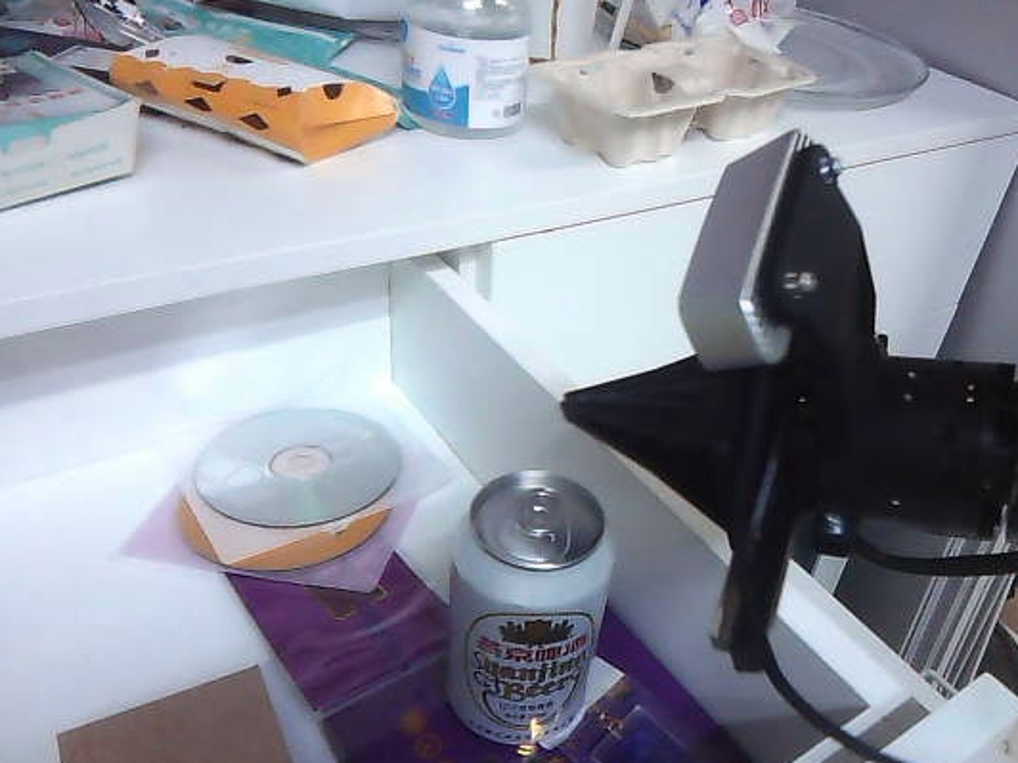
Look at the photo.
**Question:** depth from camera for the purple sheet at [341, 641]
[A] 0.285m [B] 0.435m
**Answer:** B

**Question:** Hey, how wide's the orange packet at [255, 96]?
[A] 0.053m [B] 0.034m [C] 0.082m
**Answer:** A

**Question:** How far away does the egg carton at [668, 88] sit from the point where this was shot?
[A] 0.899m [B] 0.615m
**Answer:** B

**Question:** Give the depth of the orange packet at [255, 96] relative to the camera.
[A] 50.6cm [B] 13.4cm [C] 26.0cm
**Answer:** A

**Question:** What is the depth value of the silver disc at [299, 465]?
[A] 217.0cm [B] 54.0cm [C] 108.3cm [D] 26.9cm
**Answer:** B

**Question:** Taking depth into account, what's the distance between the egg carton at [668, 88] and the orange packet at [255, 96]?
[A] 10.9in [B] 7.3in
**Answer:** A

